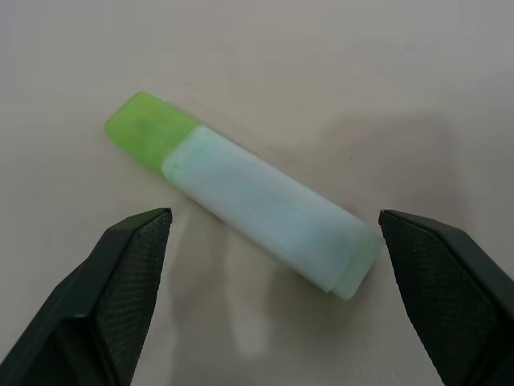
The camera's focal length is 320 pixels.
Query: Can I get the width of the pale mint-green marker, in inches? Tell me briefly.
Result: Best guess: 1.0 in.
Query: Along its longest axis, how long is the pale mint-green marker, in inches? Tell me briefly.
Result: 4.2 in.
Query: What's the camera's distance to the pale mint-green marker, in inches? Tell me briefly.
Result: I'd say 4.0 in.
